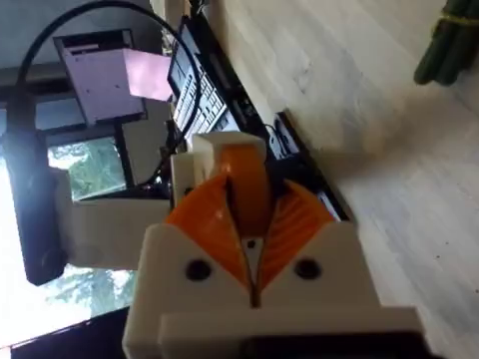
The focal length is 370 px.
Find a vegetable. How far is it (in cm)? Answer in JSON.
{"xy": [456, 45], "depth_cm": 23.7}
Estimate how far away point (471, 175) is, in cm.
26.3
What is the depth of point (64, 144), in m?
3.285
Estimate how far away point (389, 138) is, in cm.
33.5
